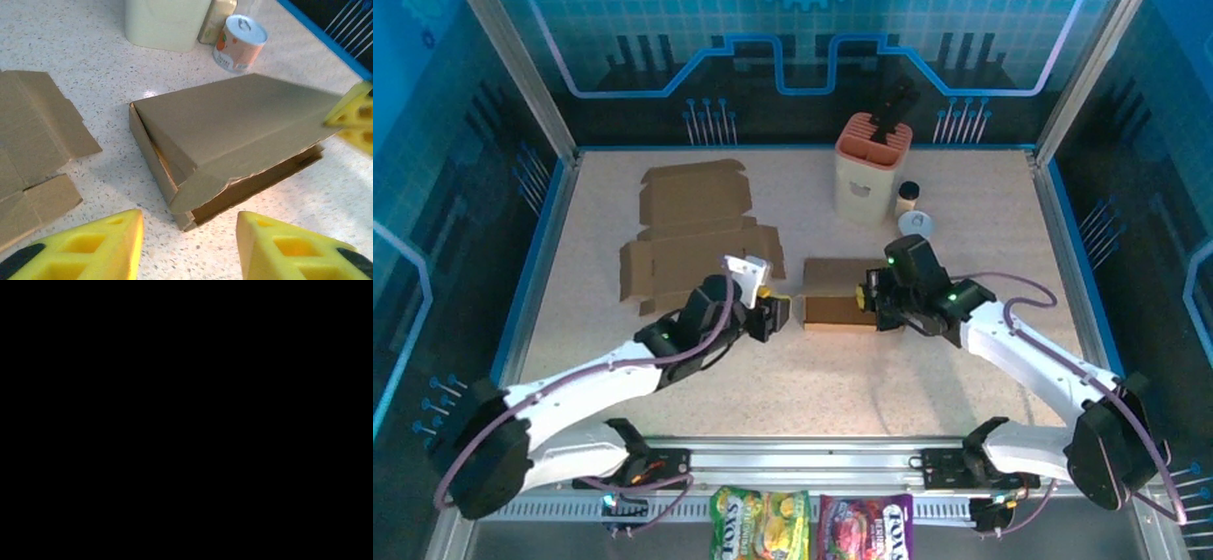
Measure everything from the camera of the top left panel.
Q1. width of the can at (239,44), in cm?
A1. 7.1 centimeters

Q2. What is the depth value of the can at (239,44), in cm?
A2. 35.6 centimeters

